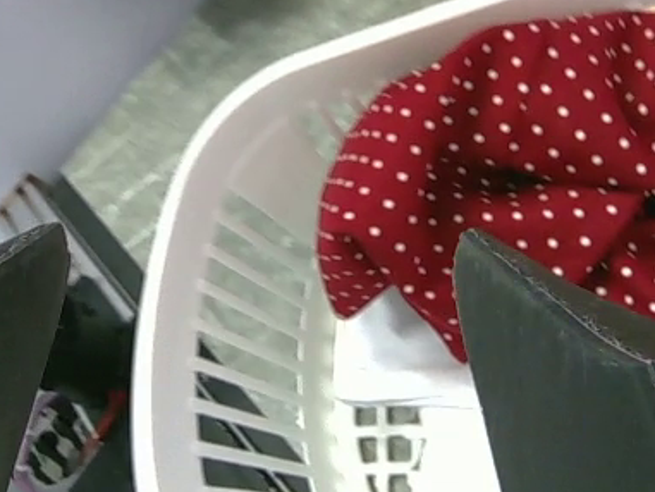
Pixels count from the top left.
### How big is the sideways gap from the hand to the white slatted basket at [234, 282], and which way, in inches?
left 0.9 in

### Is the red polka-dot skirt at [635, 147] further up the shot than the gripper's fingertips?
yes

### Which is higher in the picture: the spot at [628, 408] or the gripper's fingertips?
the gripper's fingertips

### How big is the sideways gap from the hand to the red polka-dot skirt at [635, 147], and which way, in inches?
right 5.9 in

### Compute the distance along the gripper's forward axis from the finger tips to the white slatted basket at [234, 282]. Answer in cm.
approx. 13.0 cm

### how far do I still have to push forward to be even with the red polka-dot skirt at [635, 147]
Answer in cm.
approx. 10.0 cm

